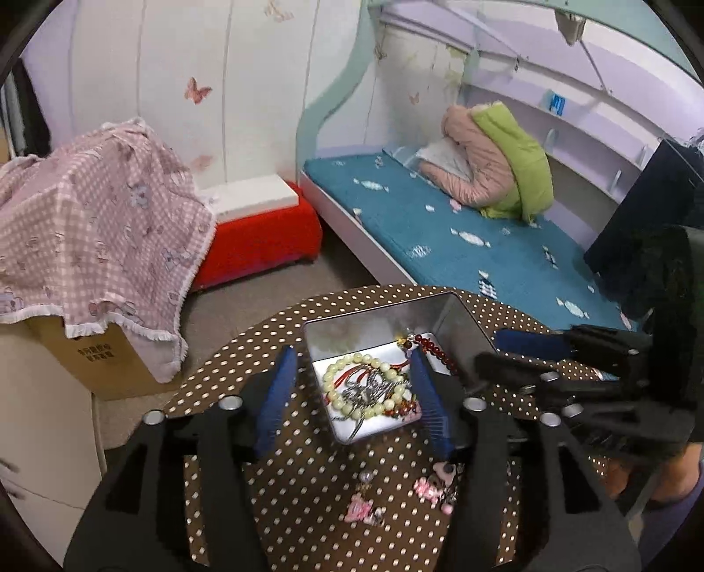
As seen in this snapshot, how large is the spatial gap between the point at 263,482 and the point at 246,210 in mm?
1059

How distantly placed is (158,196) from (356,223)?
75.0cm

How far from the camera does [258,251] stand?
1.152 metres

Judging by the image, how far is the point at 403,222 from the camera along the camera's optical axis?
990mm

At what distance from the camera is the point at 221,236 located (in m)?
0.991

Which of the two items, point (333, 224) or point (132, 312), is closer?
point (132, 312)

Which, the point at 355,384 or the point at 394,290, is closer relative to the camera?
the point at 355,384

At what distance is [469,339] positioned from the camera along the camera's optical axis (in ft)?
0.743

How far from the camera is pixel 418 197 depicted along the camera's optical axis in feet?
3.833

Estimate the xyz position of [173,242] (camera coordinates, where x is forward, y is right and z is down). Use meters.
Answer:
(0.837, -0.665, -0.152)

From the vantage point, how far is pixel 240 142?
1084 millimetres

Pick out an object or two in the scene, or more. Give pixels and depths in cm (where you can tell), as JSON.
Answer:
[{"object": "polka-dot counter", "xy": [263, 347], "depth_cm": 24.9}, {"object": "cardboard box", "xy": [97, 352]}]

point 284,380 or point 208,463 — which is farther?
point 284,380

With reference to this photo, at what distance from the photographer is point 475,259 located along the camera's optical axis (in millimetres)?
887

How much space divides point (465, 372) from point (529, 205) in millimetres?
1200

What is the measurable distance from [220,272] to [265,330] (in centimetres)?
96.8

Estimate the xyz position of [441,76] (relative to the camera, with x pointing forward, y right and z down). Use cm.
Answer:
(129.3, 57.9, -133.3)

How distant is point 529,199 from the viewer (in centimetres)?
103.8
